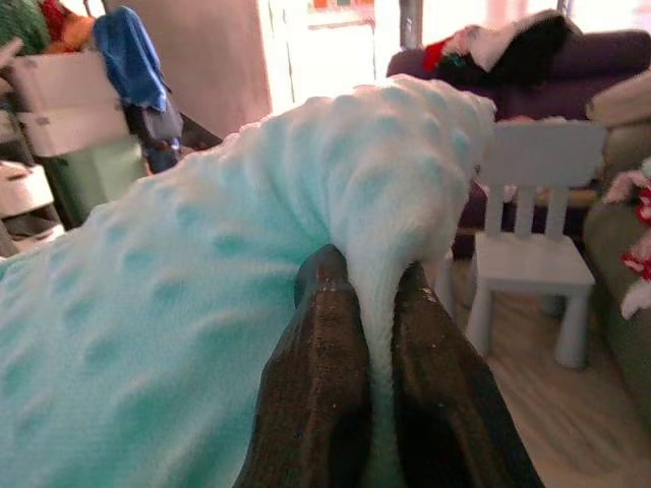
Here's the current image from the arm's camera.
depth reading for the spot at pixel column 145, row 205 - 13.5 centimetres
farther from lens, the spot at pixel column 377, row 343 or the spot at pixel column 614, row 187 - The spot at pixel column 614, row 187
more distant of the spot at pixel column 142, row 442 / the spot at pixel column 272, row 223 - The spot at pixel column 272, row 223
distance camera to the spot at pixel column 400, row 188 - 8.3 centimetres
